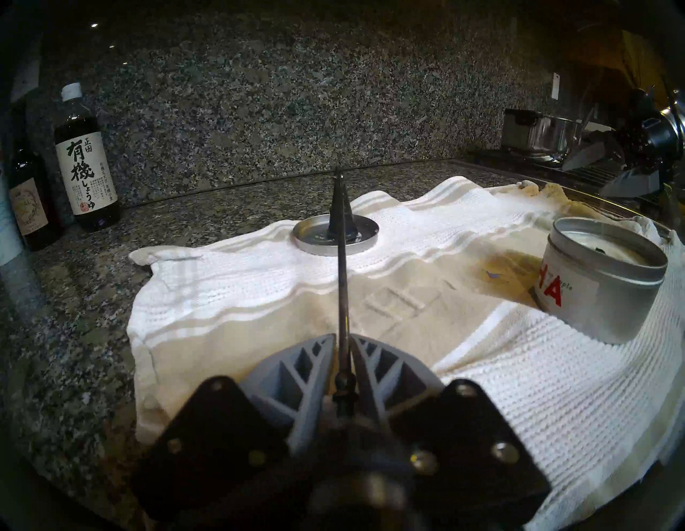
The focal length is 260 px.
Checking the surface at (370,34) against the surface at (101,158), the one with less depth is the surface at (101,158).
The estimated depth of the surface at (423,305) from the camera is 14.8 centimeters.
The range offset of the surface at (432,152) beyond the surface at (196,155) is 26.9 centimeters.
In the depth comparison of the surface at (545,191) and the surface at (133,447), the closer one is the surface at (133,447).
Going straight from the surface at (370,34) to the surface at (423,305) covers 57.7 centimeters.
